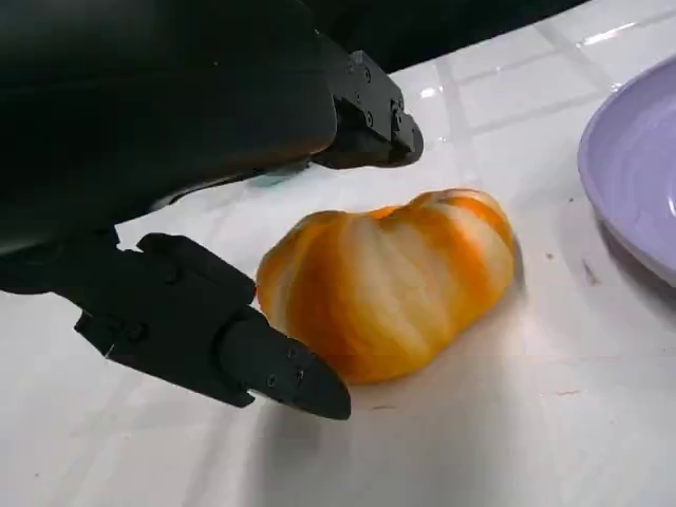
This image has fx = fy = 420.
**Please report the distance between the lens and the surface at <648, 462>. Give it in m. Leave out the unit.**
0.106

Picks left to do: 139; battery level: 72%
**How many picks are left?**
There are 139 picks left to do.

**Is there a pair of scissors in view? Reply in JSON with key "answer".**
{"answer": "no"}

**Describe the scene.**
A black robotic gripper reaches in from the left toward an orange-and-cream bread roll on a white surface. Part of a round purple dish is visible at the right edge. The background at the top is dark.

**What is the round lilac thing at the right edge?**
A plate or shallow bowl

